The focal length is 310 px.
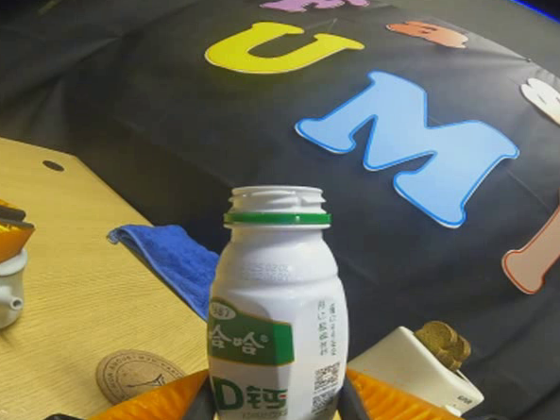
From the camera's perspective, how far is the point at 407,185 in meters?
0.514

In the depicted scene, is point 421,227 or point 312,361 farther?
point 421,227

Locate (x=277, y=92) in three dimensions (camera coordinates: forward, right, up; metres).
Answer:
(0.614, -0.003, 0.283)

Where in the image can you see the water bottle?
(277, 333)

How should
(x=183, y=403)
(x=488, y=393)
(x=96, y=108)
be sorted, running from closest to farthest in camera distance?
1. (x=183, y=403)
2. (x=488, y=393)
3. (x=96, y=108)

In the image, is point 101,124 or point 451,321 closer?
point 451,321

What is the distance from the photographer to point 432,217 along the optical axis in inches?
19.36

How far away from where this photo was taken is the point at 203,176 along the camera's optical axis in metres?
0.625

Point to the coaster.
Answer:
[136,375]

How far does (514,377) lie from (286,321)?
592 mm

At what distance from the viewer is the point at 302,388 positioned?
0.316 ft

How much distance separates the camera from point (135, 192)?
664mm

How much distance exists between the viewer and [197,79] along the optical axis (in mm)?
676

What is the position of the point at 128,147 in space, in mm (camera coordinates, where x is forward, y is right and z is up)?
(696, -361, 196)

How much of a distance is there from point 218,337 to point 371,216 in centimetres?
45.7

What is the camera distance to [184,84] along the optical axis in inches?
26.85

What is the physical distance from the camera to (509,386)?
371 millimetres

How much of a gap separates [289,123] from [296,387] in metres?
0.566
